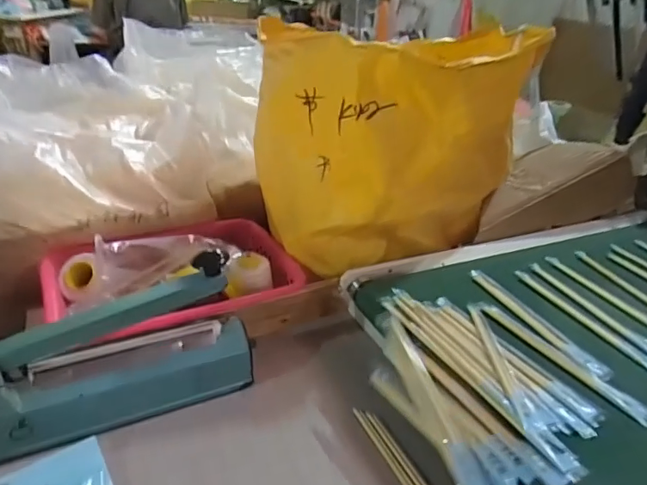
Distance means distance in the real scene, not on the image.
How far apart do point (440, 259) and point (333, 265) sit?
6.54 inches

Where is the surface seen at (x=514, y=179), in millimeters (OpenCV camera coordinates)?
(328, -109, 857)

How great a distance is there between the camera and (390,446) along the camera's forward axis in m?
0.590

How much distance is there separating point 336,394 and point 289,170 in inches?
13.38

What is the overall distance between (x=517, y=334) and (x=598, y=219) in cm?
47.1

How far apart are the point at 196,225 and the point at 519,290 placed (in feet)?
1.811

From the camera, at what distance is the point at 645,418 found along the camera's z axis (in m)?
0.501

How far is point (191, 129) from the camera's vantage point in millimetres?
918

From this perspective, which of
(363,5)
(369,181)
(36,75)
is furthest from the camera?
(363,5)

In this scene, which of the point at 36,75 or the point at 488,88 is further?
the point at 36,75

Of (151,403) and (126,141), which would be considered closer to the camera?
(151,403)

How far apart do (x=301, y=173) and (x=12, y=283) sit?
0.493 m

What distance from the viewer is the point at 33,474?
20.11 inches

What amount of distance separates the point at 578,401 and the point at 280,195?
507 mm

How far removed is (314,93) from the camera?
0.661 metres

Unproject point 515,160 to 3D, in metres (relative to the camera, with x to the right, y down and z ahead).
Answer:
(0.334, -0.143, 0.864)

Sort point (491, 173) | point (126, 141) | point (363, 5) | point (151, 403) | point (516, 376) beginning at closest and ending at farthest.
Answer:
point (516, 376), point (151, 403), point (491, 173), point (126, 141), point (363, 5)

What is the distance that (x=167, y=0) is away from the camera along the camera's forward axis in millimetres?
2520

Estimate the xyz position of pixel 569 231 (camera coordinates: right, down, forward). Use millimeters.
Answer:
(436, -19, 880)

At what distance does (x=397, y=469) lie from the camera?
22.32 inches

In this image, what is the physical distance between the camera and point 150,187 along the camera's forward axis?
0.845m

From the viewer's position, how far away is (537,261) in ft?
2.562

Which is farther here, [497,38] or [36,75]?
[36,75]
